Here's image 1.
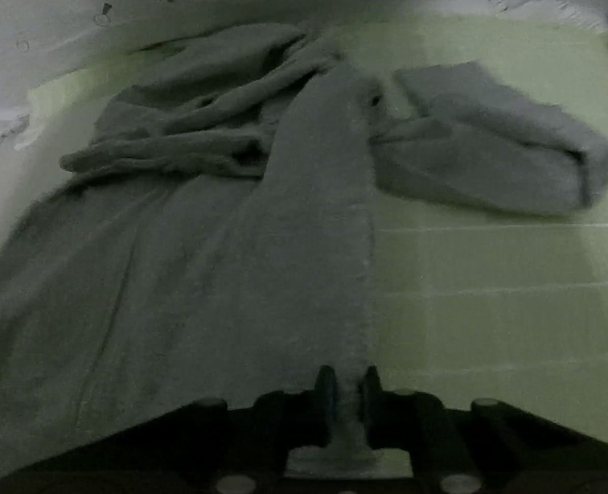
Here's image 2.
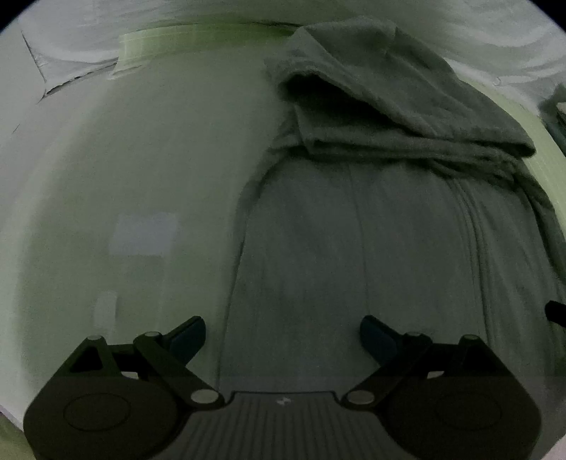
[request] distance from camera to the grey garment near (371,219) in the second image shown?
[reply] 18.4 cm from the camera.
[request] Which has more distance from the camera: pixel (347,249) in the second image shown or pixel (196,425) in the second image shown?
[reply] My answer is pixel (347,249) in the second image shown.
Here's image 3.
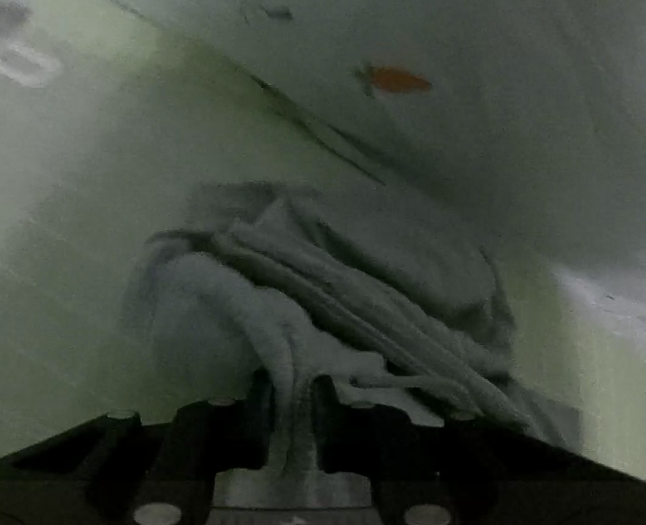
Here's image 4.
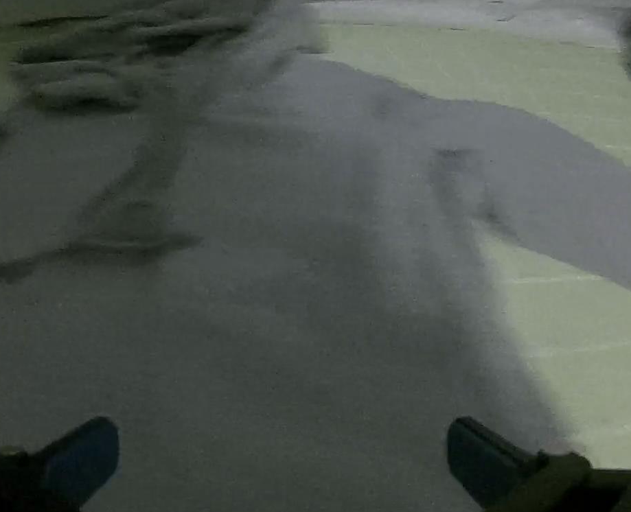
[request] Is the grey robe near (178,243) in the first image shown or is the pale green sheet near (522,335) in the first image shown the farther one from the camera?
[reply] The grey robe is more distant.
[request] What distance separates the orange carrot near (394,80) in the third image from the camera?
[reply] 40.5 cm from the camera.
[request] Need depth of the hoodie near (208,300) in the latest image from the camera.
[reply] Somewhere near 23.6 cm.
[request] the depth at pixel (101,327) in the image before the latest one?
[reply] Close to 30.0 cm.
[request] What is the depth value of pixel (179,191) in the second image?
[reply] It's roughly 19.6 cm from the lens.
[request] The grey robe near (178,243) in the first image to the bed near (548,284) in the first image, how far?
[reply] Around 19.5 cm, point to point.
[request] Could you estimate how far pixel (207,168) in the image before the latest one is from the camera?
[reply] About 42.6 cm from the camera.
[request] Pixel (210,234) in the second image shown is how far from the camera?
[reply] The camera is 17.8 cm from pixel (210,234) in the second image shown.
